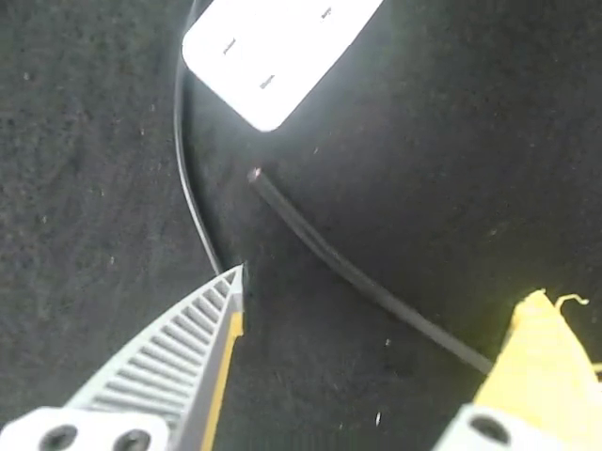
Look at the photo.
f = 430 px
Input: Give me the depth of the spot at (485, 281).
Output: 0.143 m
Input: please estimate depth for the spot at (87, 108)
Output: 0.120 m
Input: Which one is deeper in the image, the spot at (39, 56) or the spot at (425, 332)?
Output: the spot at (425, 332)
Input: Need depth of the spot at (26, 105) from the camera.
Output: 0.119 m
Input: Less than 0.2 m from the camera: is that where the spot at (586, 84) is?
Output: yes
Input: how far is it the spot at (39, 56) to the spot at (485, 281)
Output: 0.151 m
